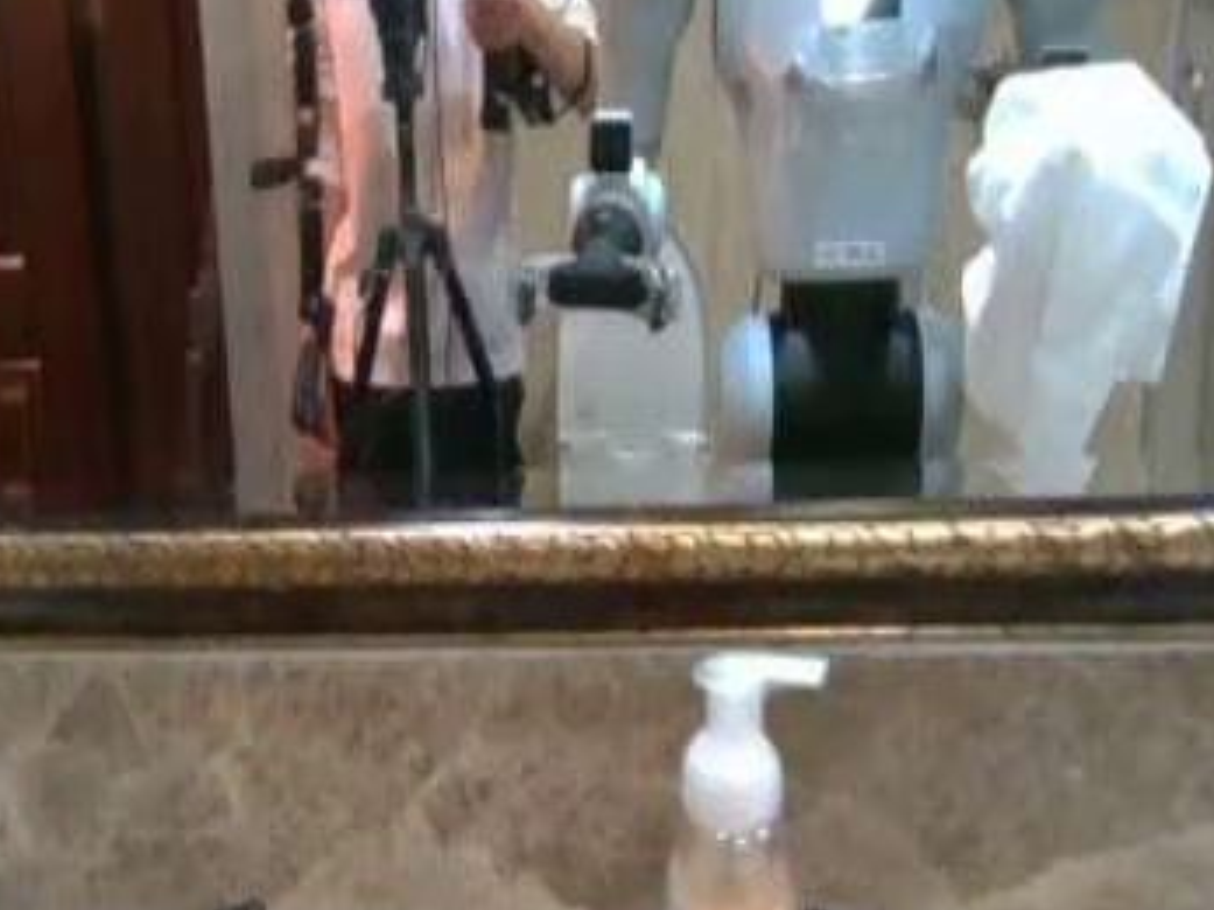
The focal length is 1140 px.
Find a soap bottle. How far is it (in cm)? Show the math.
Position in the image: (732, 901)
Edges: (674, 855), (789, 866)
Apparent size = sqrt((789 - 674)^2 + (866 - 855)^2) = 116 px
True size ≈ 4.7 cm
Distance = focal length * true size / apparent size = 1140 * 4.7 / 116 = 46.2 cm
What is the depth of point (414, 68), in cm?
153.1
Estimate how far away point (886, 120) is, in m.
1.122
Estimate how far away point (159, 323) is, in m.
1.931
